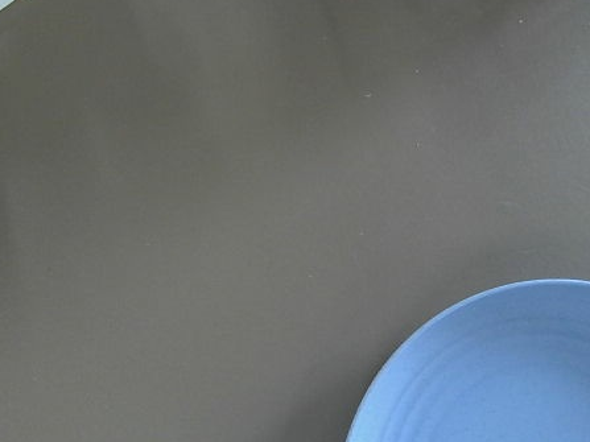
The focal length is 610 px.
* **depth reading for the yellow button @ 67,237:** Not in the image.
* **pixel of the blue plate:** 555,404
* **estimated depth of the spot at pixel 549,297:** 30.8 cm.
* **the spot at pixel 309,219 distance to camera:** 34.2 cm.
